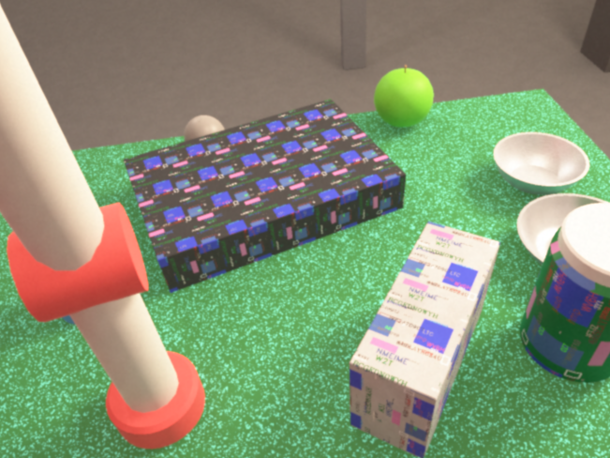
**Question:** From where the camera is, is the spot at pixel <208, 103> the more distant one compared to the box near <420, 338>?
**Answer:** Yes.

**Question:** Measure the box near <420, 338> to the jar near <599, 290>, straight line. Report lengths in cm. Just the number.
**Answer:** 13.4

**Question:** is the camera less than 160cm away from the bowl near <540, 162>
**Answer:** Yes.

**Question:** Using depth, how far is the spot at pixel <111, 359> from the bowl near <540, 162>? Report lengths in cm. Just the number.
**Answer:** 55.9

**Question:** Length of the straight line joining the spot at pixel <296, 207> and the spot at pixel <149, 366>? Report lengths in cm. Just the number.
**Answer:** 24.2

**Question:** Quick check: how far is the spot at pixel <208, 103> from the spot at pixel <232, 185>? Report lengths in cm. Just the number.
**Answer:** 201.1

